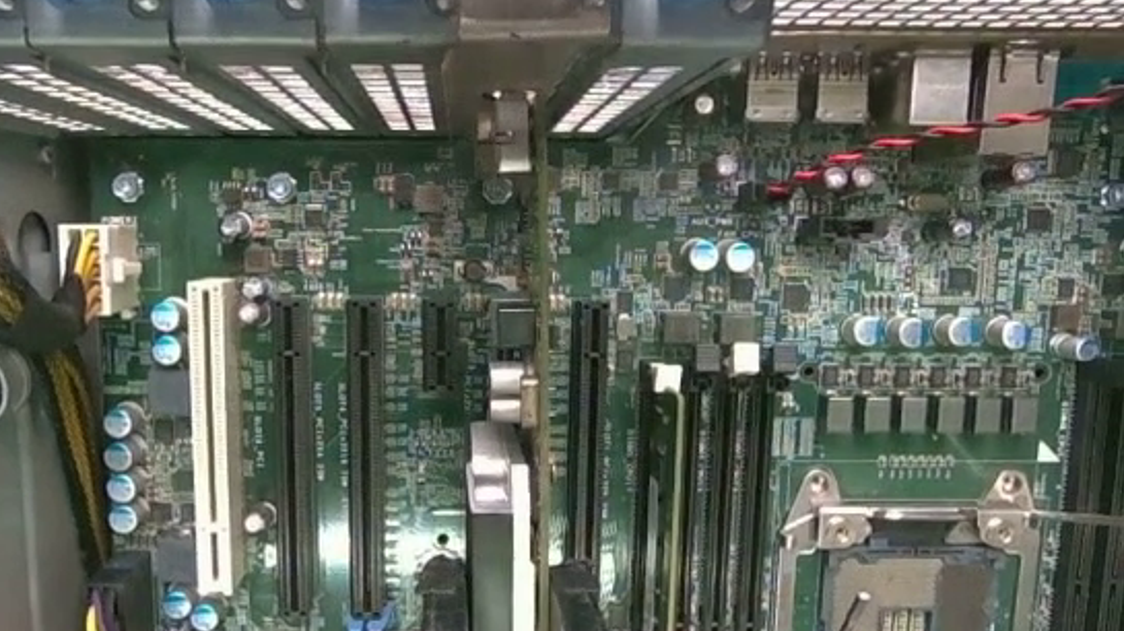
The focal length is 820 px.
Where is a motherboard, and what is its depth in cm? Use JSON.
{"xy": [803, 359], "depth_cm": 22.7}
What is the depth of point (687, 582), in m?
0.233
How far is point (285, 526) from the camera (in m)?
0.231
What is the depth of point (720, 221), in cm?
22.3
